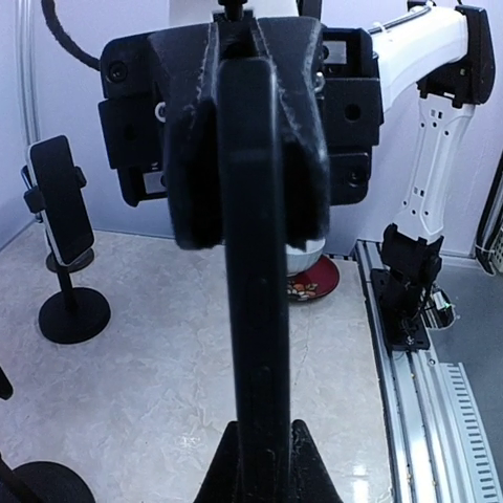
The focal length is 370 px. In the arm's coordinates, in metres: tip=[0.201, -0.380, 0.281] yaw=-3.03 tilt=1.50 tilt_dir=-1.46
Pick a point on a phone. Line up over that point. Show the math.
Phone: at (53, 173)
Going straight down, the gripper lands at: (265, 435)
Gap right in the image ≈ -0.232 m
Gap up in the image ≈ 0.308 m
Image right, in the arm's axes = (cos(yaw), sin(yaw)) = (cos(-3.03), sin(-3.03)) = (-0.994, -0.111)
Image up, in the arm's axes = (-sin(yaw), cos(yaw)) = (0.111, -0.994)
Move = gap right × image right + gap up × image up = -0.232 × (-0.994, -0.111) + 0.308 × (0.111, -0.994) = (0.265, -0.280) m
Goal = tip + move = (0.201, -0.380) + (0.265, -0.280) = (0.466, -0.660) m
Length of the move = √(0.265² + (-0.280)²) = 0.386 m
Lined up before the move (within 0.02 m)? 0.386 ≥ 0.02, so no
